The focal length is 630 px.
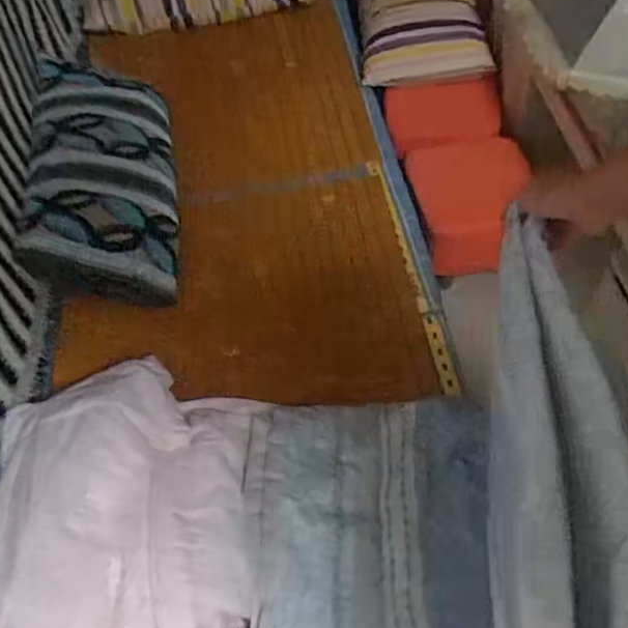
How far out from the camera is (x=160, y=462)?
0.898m

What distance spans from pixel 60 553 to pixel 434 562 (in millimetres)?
517

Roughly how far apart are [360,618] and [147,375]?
1.560ft

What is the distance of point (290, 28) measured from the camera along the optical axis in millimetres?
1595

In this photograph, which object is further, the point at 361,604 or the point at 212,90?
the point at 212,90

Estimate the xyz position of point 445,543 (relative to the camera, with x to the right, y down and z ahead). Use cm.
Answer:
(19.7, 34.5, 93.4)

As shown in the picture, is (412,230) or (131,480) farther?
(412,230)

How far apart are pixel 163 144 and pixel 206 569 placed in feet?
2.870

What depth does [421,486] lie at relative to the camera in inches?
38.23

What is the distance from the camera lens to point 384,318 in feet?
4.178

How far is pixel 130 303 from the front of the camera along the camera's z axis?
3.854 ft

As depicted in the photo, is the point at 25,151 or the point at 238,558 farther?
the point at 25,151

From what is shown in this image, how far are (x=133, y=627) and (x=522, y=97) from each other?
1.177 m

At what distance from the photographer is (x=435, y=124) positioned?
168.6 cm

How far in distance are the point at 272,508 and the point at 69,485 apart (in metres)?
0.275

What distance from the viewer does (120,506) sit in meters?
0.842

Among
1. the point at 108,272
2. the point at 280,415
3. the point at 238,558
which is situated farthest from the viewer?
the point at 108,272

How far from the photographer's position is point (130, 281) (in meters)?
1.159

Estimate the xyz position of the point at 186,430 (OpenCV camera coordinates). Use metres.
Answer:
(-0.192, 0.176, 0.951)

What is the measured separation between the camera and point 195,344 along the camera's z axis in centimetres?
120.8

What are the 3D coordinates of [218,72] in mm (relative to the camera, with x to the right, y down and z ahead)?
(-241, -608, 1635)

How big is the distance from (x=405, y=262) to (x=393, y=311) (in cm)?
10.5

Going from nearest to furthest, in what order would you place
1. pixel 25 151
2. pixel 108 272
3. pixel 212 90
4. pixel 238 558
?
pixel 238 558 → pixel 108 272 → pixel 25 151 → pixel 212 90
